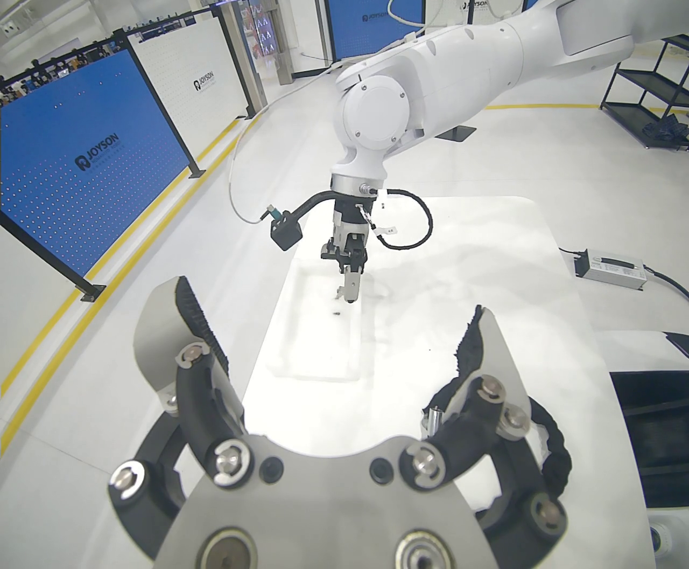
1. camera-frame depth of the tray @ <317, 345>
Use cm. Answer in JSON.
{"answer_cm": 49.6}
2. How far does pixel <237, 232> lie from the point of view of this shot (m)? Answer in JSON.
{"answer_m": 1.839}
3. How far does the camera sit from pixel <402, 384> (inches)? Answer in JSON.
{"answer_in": 16.7}
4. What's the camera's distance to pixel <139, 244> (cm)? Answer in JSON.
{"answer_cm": 196.0}
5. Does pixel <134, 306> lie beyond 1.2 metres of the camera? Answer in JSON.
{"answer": true}
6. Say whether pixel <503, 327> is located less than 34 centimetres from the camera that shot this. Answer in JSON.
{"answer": false}
